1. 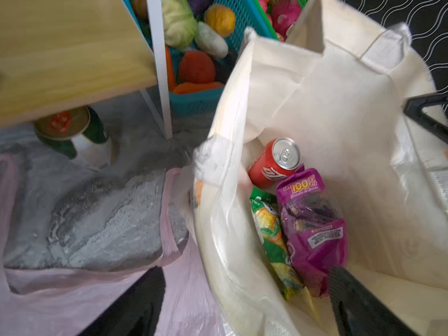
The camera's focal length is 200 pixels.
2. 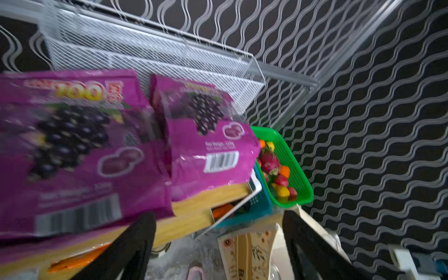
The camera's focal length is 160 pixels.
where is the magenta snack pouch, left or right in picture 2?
left

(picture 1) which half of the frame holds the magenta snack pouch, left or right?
right

